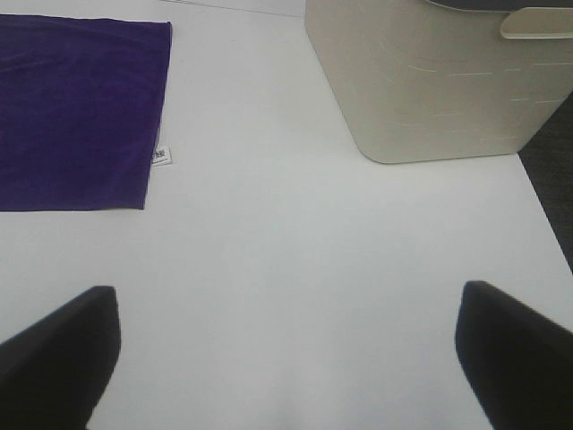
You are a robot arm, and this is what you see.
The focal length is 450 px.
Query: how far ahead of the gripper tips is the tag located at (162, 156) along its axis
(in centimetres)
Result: 33.9
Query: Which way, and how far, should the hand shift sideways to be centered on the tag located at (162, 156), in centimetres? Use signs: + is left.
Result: 11.8
